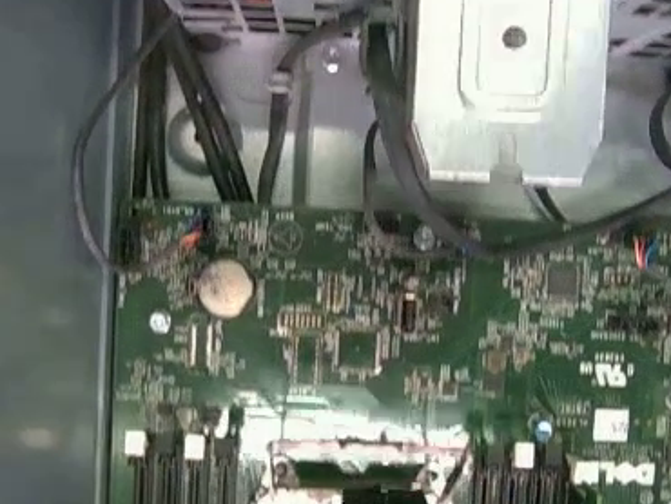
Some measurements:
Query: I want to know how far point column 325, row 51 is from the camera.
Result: Around 10.6 inches.
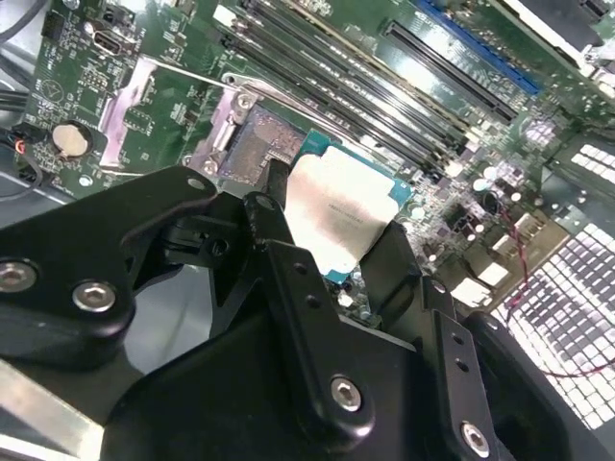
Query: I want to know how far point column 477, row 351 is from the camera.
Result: Around 4.3 inches.
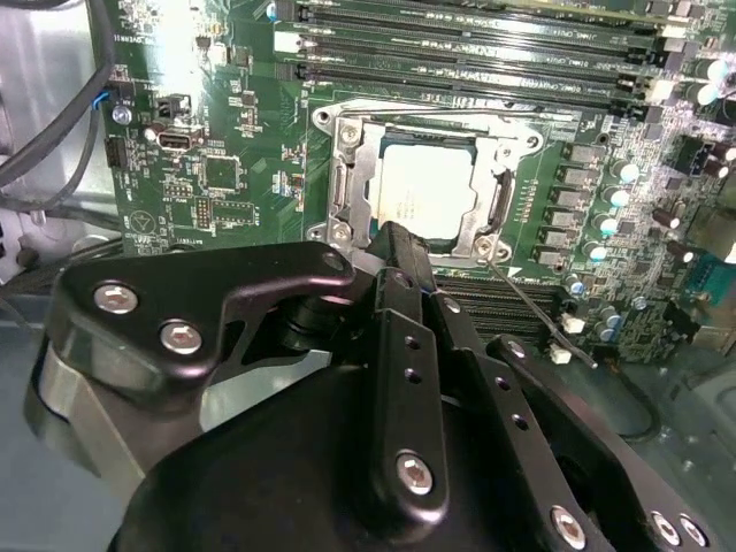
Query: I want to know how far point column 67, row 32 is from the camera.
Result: Around 7.7 inches.
